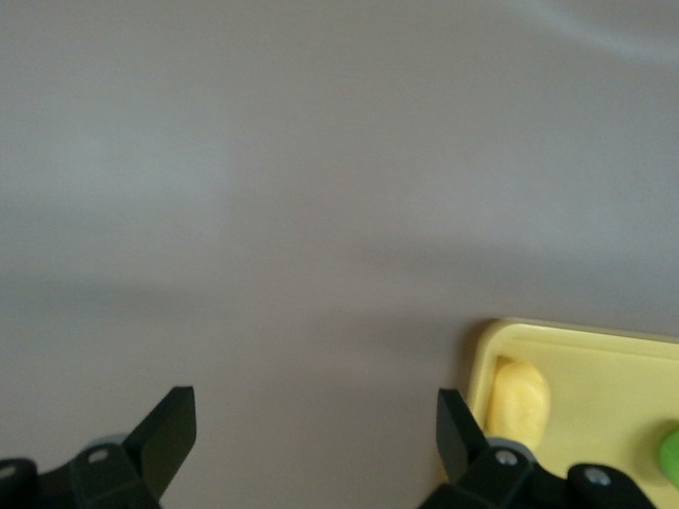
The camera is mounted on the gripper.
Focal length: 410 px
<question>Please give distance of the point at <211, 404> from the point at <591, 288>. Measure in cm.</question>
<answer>42.4 centimetres</answer>
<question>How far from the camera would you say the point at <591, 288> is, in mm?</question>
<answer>437 millimetres</answer>
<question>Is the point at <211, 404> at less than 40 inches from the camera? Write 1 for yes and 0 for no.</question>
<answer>1</answer>
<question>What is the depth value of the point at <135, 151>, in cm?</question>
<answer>40.5 centimetres</answer>
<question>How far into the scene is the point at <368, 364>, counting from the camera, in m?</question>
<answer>0.436 metres</answer>
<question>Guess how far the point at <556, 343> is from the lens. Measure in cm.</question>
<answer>43.5 centimetres</answer>
